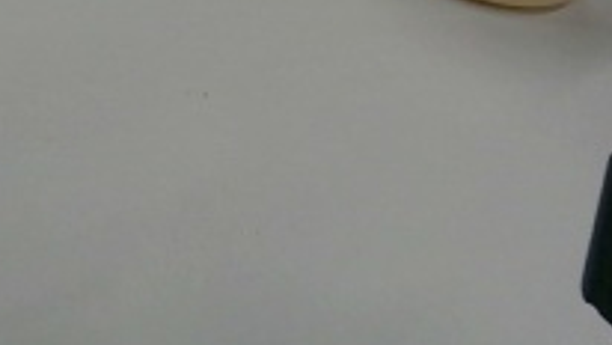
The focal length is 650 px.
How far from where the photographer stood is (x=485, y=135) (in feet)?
0.885

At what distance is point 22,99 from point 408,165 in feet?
0.477

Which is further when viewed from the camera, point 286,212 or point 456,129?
point 456,129

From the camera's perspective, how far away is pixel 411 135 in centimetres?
25.9

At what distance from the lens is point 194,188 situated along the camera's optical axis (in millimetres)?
213

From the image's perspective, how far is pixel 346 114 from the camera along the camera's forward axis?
0.855ft

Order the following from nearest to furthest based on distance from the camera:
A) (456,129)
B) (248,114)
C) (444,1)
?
(248,114)
(456,129)
(444,1)

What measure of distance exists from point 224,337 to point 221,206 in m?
0.049

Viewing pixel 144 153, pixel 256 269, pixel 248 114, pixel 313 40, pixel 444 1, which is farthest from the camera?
pixel 444 1

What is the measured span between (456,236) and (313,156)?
0.055 m

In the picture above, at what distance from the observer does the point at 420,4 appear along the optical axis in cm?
34.5

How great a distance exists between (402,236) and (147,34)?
14.2cm

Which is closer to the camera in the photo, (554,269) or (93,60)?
(554,269)

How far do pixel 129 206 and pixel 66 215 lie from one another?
0.78 inches

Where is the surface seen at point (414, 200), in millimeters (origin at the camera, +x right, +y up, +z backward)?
(36, -9, -232)

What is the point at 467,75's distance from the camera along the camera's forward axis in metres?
0.300

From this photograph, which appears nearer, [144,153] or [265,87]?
[144,153]

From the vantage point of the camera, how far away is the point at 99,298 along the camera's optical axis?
0.173 meters

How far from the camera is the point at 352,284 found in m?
0.200

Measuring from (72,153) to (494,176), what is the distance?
0.153m

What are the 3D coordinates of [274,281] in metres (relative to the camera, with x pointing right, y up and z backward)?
(-0.010, -0.032, -0.193)

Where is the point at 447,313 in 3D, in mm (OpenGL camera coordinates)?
(40, -41, -200)

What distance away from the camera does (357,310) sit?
7.59 inches
